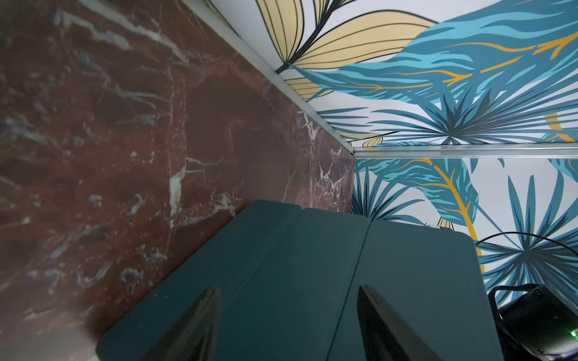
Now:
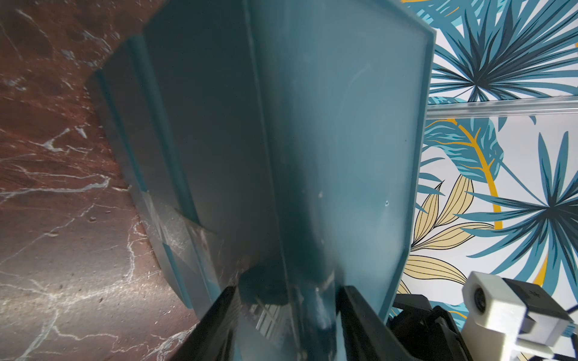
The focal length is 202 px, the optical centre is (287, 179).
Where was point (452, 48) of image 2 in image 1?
[428, 115]
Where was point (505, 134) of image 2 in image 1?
[478, 175]
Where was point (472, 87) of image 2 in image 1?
[446, 137]
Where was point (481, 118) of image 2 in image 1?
[454, 159]
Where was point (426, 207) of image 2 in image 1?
hidden
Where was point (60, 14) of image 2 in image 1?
out of view
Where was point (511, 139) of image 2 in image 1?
[483, 181]
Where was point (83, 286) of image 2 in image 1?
out of view
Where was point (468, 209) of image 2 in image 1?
hidden
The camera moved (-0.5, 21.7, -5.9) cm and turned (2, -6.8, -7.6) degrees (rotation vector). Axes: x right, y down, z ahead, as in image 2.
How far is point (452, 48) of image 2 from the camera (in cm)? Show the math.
Same point in image 1: (428, 115)
Lens distortion: small, but non-square pixels can throw off triangulation
Depth: about 47.6 cm
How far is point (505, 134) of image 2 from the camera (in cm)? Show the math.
Same point in image 1: (478, 175)
Lens distortion: small
Corrected for the turn = (478, 175) rotated by (-2, 6.8, 7.6) degrees = (528, 212)
Parallax in y = 212 - 134 = 78 px
Pixels from centre = 212 - 179 = 33 px
Depth = (focal length * move down - pixels from centre * move ahead) / parallax = (202 * 21.7 - 33 * (-5.9)) / 78 = (4383.4 - (-194.7)) / 78 = 4578.1 / 78 = 58.7 cm
